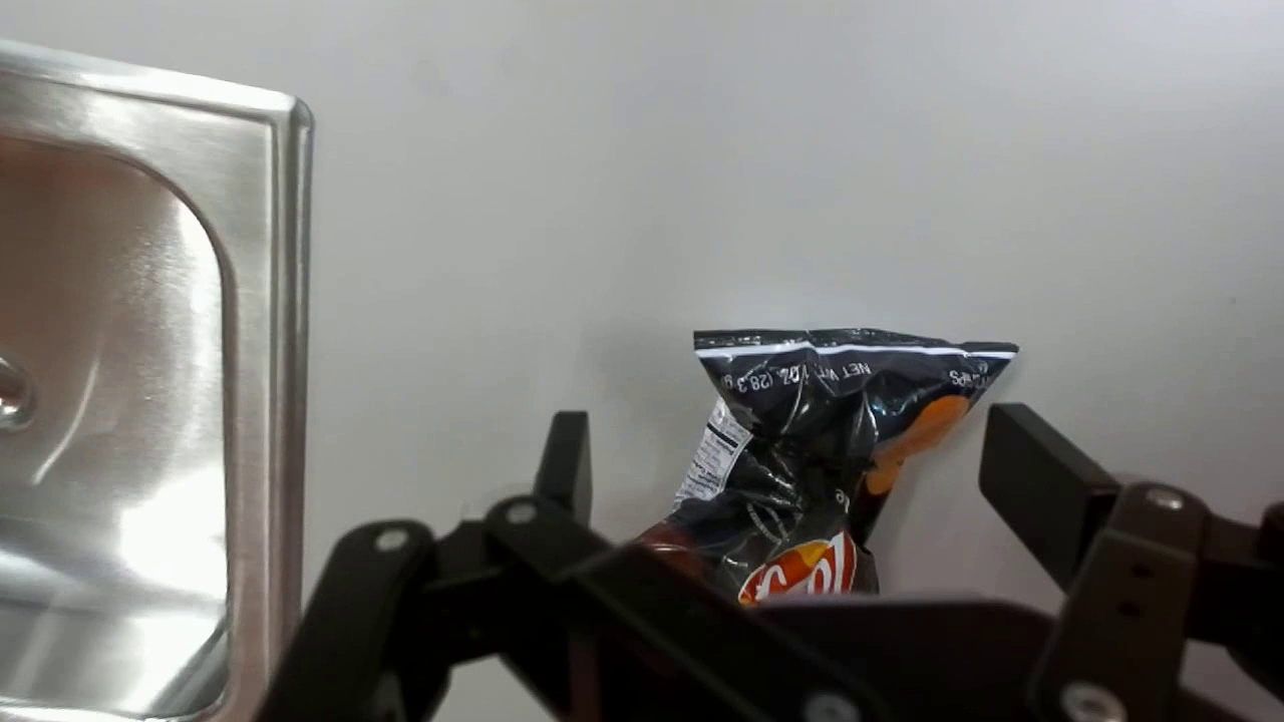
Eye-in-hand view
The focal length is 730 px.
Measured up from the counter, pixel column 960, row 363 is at 3.8 cm.
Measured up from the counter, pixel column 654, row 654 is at 22.4 cm.
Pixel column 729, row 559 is 5.3 cm above the counter.
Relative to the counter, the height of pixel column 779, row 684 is 23.2 cm.
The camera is 28.7 cm above the counter.
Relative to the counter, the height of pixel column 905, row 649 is 22.0 cm.
